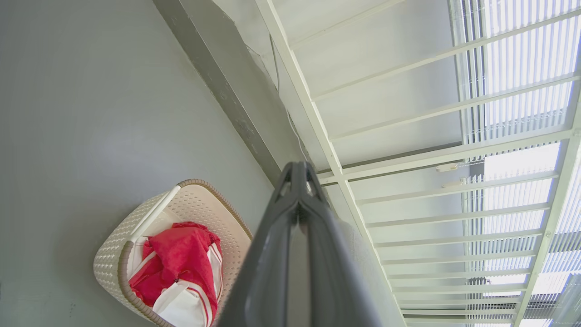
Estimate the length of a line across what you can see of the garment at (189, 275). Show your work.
Real size ≈ 17.4 cm
Opposite edges: (142, 257), (221, 288)
Size in pixels = √((221 − 142)² + (288 − 257)²) = 85 px
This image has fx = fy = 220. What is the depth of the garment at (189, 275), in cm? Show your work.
Distance from the camera = focal length × real size / size in pixels = 220 × 17.4 / 85 = 45.0 cm
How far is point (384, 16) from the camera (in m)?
0.766
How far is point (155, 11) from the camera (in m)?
0.597
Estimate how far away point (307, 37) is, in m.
0.704
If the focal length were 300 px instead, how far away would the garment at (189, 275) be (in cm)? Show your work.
Distance from the camera = focal length × real size / size in pixels = 300 × 17.4 / 85 = 61.4 cm
